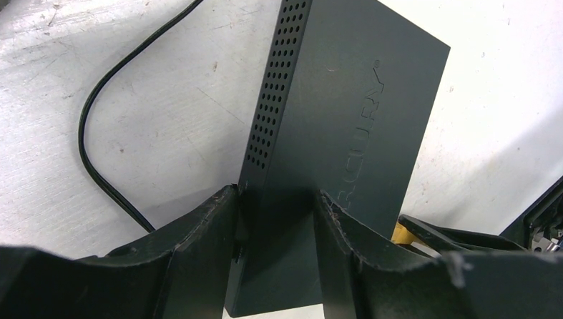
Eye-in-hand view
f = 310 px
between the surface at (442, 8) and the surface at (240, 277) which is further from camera The surface at (442, 8).
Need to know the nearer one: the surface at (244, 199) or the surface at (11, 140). The surface at (11, 140).
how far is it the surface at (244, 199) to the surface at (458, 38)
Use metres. ~0.189 meters.
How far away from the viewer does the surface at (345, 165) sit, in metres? ~0.157 meters.
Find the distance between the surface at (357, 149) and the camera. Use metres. ~0.159 meters.
